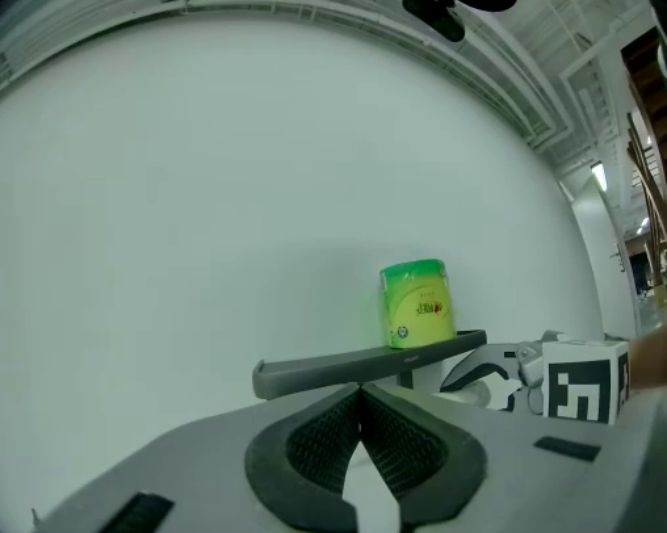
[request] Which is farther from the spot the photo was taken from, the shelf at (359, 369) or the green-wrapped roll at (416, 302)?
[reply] My answer is the green-wrapped roll.
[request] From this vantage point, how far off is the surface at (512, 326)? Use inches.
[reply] Roughly 14.3 inches.
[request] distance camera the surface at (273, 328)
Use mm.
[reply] Its depth is about 235 millimetres.
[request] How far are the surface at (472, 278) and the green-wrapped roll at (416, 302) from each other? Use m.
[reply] That's roughly 0.245 metres.
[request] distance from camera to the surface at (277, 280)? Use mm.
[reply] 255 millimetres, roughly.
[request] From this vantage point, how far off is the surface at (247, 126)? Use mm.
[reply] The camera is 321 millimetres from the surface at (247, 126).
